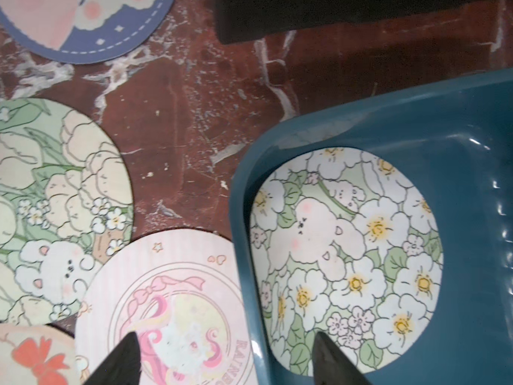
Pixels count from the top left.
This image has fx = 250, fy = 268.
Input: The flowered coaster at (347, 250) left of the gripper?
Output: No.
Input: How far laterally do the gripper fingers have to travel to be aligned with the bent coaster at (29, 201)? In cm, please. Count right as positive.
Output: -17.1
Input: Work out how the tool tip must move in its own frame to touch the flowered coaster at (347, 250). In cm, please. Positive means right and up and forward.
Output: 10.0, -4.0, 10.8
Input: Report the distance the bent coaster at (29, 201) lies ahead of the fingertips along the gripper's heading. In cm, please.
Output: 13.2
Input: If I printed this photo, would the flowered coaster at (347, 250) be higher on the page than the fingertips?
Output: Yes.
